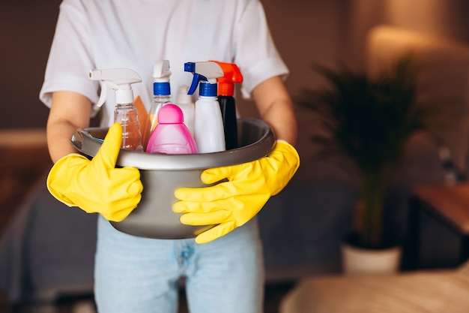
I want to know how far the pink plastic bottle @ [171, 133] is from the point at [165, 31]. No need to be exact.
1 foot.
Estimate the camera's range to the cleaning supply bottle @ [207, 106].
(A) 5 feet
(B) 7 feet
(A)
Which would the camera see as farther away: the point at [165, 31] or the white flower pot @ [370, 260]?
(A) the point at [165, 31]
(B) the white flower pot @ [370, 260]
(B)
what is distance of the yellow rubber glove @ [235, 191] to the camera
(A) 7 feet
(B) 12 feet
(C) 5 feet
(C)
